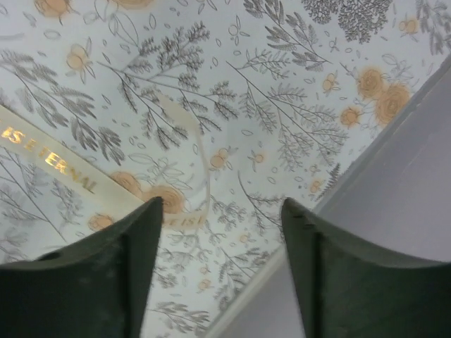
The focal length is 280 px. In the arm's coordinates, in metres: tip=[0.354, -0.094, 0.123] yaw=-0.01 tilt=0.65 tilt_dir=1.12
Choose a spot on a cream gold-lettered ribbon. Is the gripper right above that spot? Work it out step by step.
Cream gold-lettered ribbon: at (21, 137)
Where the gripper would land: (183, 155)
Offset right in the image ~ -0.122 m
Offset up in the image ~ 0.024 m
Image right, in the arm's axes = (cos(yaw), sin(yaw)) = (cos(-0.01), sin(-0.01)) = (1.000, -0.010)
Image up, in the arm's axes = (-sin(yaw), cos(yaw)) = (0.010, 1.000)
Move = offset right * image right + offset up * image up = -0.122 * (1.000, -0.010) + 0.024 * (0.010, 1.000) = (-0.122, 0.025) m
Goal = tip + move = (0.354, -0.094) + (-0.122, 0.025) = (0.232, -0.069) m
Length of the move = sqrt((-0.122)**2 + 0.025**2) = 0.125 m
Lined up (within 0.02 m)? 0.125 >= 0.02, so no
